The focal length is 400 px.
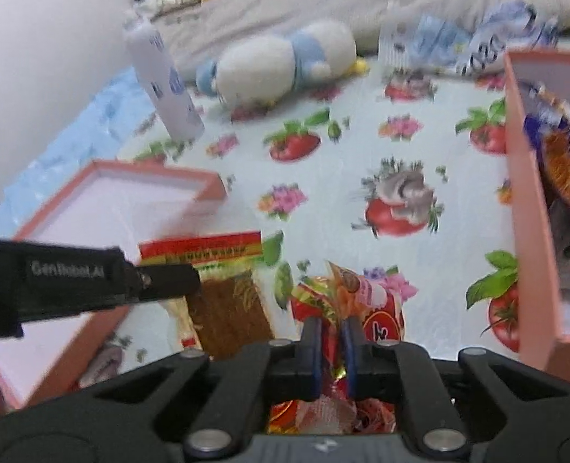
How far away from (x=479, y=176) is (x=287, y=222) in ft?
0.70

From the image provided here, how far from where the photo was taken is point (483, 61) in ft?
1.64

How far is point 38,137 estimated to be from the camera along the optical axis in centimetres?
139.1

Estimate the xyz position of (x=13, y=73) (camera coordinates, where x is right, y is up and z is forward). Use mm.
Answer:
(-1091, 610, 1227)

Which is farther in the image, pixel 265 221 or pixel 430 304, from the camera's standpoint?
pixel 265 221

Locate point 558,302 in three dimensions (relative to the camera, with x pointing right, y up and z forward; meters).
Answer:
(0.117, -0.031, 0.142)

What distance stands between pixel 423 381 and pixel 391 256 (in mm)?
282

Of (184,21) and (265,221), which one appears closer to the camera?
(265,221)

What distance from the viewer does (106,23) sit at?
163.1 centimetres

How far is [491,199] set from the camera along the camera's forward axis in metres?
0.36

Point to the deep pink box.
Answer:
(533, 197)

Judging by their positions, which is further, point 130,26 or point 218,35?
point 218,35

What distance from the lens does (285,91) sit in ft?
1.96

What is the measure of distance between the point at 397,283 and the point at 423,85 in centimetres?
35.9

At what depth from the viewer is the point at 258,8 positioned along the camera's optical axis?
0.93m

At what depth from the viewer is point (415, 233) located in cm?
35.8

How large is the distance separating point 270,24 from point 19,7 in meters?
1.24

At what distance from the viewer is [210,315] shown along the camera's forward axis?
236 millimetres
